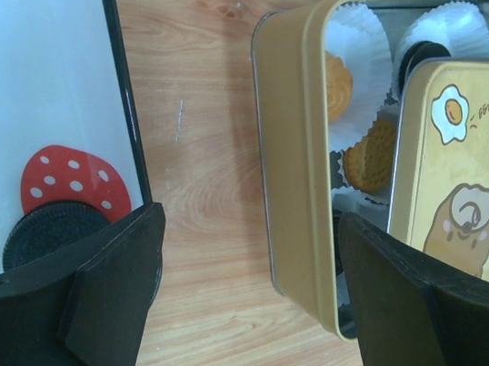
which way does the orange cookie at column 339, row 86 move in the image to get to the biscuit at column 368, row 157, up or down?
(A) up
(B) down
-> B
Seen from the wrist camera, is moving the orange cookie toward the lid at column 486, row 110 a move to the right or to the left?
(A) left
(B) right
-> B
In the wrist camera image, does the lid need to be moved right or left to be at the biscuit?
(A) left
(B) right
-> A
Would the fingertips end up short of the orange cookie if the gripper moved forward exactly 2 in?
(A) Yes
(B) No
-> A
